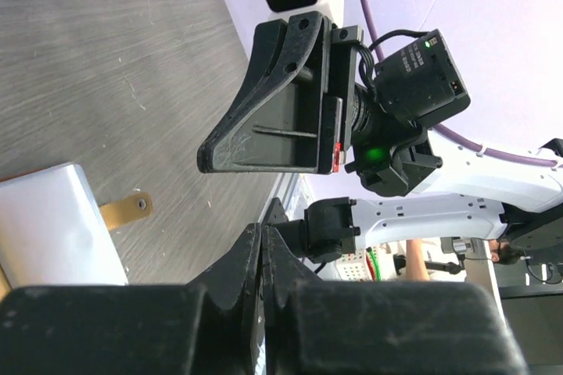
distance camera to the strap at pixel (123, 211) = 29.8 centimetres
L/R offset to the strap at pixel (123, 211) = left 12.2 centimetres
